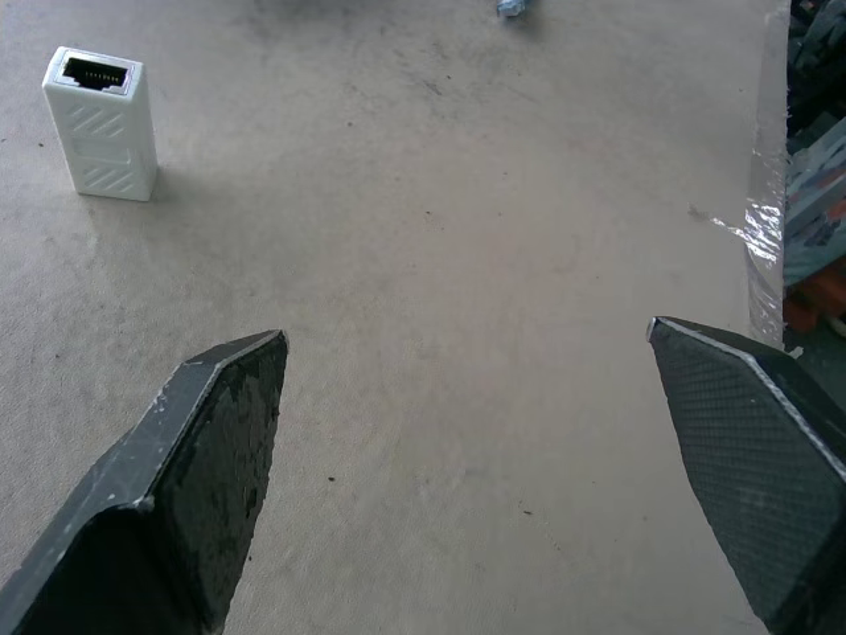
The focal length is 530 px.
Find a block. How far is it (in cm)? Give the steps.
Pixel: (99, 122)
Edges: (91, 53), (108, 198)
Apparent span = sqrt((108 - 91)**2 + (198 - 53)**2) = 146 px
Physical span ~ 4.0 cm
Distance from the camera = focal length * physical span / apparent span = 530 * 4.0 / 146 = 14.5 cm
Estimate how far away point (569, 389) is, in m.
0.17
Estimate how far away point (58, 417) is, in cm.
12.3
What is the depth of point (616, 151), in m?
0.25
